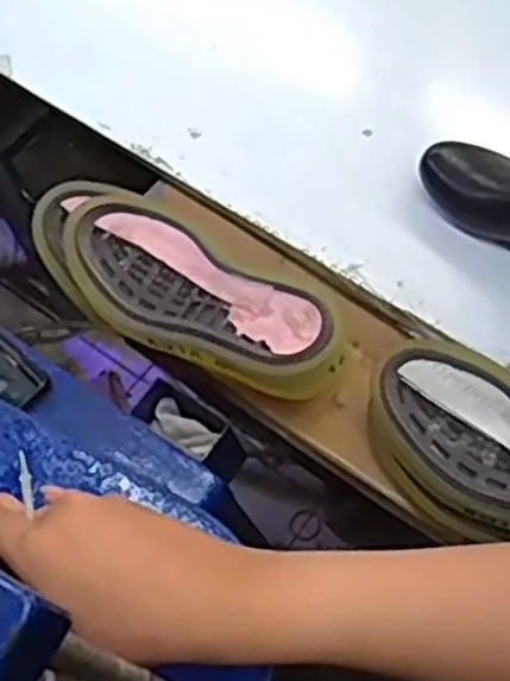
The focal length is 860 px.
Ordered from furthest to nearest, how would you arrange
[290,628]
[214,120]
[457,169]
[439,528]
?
[214,120]
[457,169]
[439,528]
[290,628]

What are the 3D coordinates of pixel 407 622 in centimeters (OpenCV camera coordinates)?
(7.3, 13.4, 41.0)

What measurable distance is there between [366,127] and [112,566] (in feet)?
1.766

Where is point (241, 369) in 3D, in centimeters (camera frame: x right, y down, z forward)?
(-0.8, 2.2, 68.7)

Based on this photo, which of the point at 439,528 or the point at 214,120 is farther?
the point at 214,120

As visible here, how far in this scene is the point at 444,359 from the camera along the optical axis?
26.90 inches

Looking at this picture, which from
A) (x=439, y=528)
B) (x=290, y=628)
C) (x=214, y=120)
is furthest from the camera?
(x=214, y=120)

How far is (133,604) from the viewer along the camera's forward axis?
41.0 centimetres

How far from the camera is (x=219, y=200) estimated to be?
807 mm

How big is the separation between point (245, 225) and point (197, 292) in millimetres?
104

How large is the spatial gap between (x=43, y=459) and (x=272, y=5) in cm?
59.5

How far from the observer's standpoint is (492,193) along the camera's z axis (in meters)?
0.717

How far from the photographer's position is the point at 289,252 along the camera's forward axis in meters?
0.784

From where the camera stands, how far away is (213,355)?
69.9 centimetres

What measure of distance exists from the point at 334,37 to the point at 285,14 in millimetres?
76

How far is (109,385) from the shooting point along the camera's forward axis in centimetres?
160.7

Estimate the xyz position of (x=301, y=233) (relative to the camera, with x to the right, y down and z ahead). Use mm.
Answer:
(43, -97, 784)

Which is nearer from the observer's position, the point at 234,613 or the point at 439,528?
the point at 234,613

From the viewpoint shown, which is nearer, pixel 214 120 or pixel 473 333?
pixel 473 333

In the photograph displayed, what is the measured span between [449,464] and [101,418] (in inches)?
10.49

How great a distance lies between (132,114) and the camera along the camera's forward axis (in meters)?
0.852

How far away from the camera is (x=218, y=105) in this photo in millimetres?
850

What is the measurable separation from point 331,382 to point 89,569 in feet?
0.984
